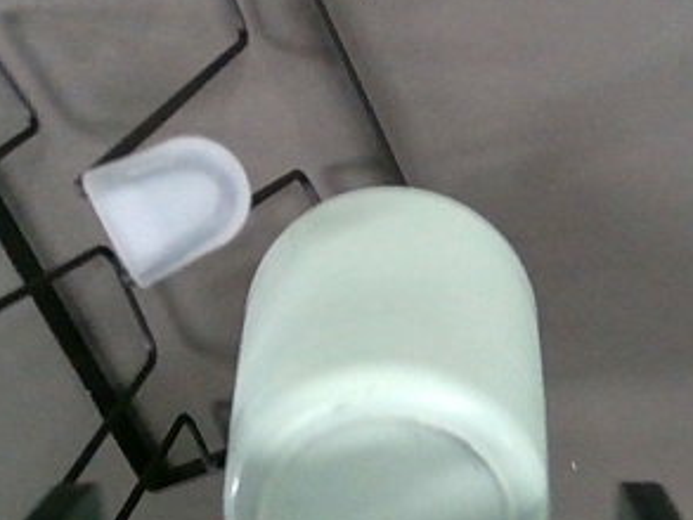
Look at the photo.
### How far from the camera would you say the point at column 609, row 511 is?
34.5 centimetres

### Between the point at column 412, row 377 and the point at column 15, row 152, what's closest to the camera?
the point at column 412, row 377

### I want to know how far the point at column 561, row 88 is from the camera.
29.2 centimetres

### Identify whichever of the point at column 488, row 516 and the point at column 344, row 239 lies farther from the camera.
the point at column 344, row 239

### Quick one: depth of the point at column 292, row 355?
17.4 centimetres

